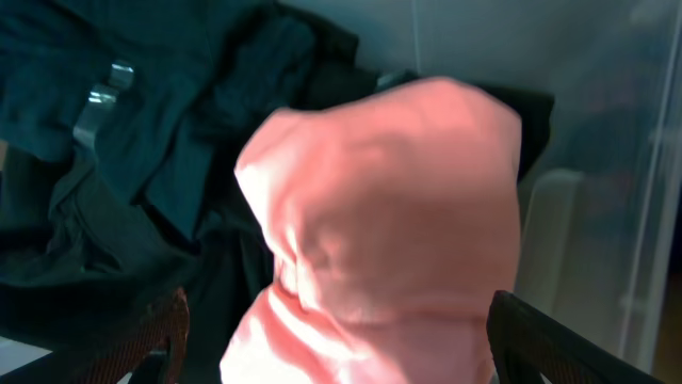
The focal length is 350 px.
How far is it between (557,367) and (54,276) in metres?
0.259

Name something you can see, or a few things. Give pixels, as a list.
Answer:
- pink cloth (385,213)

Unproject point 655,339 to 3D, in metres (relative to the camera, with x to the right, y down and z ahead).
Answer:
(0.087, 0.041, 0.094)

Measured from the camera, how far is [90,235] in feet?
0.701

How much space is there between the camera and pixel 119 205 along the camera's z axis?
8.10 inches

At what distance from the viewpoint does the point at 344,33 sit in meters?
0.201

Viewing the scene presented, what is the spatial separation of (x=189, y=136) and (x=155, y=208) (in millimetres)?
51

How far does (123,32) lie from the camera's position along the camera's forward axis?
0.203 m

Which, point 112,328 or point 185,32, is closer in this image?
point 112,328

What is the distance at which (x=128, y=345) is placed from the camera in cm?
7.0

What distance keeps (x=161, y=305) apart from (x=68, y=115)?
178mm

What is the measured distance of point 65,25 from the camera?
210mm

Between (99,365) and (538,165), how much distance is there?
0.181 m

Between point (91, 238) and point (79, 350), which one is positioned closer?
point (79, 350)

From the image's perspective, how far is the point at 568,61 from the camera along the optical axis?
0.161 m

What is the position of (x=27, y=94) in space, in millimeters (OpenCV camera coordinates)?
(-181, -56, 199)

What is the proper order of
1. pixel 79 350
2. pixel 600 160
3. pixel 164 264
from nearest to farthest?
1. pixel 79 350
2. pixel 600 160
3. pixel 164 264

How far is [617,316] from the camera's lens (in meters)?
0.103
